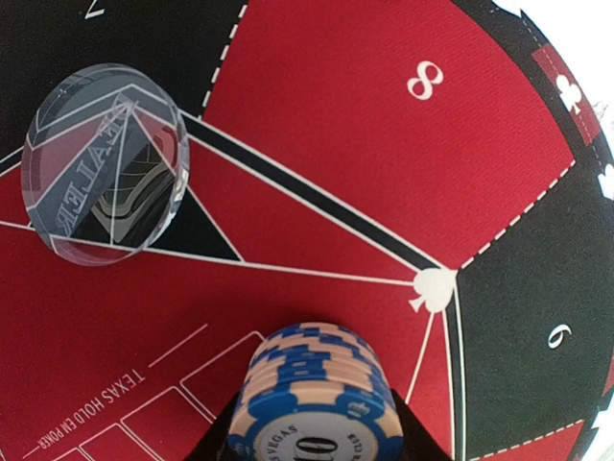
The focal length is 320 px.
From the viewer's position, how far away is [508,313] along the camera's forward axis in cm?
9.9

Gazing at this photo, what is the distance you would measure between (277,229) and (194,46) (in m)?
0.062

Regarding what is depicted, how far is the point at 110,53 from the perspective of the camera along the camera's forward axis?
0.080 meters

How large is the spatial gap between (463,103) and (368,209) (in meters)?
0.047

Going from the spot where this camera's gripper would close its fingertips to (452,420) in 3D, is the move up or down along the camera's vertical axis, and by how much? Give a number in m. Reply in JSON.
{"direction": "down", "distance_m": 0.018}

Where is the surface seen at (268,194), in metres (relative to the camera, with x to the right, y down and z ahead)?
(-0.012, -0.012, 0.089)

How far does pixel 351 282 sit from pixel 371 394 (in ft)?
0.126

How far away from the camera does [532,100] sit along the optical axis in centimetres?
8.9

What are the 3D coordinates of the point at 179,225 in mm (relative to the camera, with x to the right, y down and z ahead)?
(-39, -3, 89)

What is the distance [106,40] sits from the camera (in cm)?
7.9

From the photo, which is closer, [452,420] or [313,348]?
[313,348]

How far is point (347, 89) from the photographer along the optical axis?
87mm

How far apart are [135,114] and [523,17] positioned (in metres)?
0.140

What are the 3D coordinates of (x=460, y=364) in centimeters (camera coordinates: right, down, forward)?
(5.2, 4.5, 10.0)

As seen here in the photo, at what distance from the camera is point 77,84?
77 millimetres

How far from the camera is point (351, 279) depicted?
9.4cm

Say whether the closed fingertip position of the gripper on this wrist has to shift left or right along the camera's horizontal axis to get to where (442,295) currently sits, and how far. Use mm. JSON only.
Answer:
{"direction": "right", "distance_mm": 40}

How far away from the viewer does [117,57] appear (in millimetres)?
80

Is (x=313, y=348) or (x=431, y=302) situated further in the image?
(x=431, y=302)

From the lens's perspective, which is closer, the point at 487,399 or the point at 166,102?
the point at 166,102

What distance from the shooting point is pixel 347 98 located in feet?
0.285

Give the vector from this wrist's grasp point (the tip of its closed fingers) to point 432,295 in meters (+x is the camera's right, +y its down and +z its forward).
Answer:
(0.036, -0.035, 0.003)

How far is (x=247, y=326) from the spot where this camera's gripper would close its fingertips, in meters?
0.034

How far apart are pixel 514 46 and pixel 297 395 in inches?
5.01
